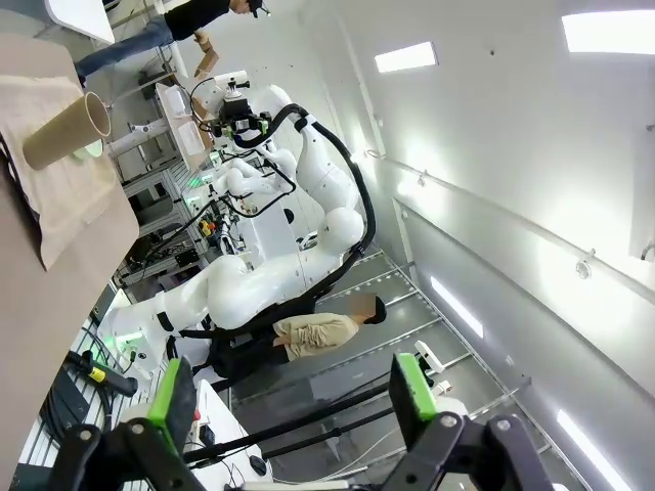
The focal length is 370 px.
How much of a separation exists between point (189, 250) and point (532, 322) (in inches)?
106.46

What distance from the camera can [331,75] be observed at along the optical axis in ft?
15.376

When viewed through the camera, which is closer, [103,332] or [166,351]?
[103,332]

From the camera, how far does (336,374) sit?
3874 millimetres

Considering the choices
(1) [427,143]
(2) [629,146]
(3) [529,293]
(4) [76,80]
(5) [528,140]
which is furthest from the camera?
(1) [427,143]

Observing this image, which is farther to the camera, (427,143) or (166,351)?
(427,143)

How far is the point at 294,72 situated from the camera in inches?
181.68

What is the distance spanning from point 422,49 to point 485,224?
5.178ft

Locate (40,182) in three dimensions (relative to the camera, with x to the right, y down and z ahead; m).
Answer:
(-0.505, -0.128, 0.529)

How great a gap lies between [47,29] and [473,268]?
11.696 feet

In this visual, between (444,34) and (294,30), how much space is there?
2662 millimetres

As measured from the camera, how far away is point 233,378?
8.032ft

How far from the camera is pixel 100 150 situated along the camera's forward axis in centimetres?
73.9

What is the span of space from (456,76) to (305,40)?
108.83 inches

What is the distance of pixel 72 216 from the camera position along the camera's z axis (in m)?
0.594

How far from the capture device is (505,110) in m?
2.192

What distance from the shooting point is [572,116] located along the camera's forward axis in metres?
1.655

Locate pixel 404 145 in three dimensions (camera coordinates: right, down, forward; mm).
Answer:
(890, -1130, 3716)

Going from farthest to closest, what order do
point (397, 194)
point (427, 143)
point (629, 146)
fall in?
1. point (397, 194)
2. point (427, 143)
3. point (629, 146)

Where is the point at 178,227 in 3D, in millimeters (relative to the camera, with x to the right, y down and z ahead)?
(-971, -178, 2426)

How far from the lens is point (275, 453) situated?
1484mm

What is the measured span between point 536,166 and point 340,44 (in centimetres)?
308.1
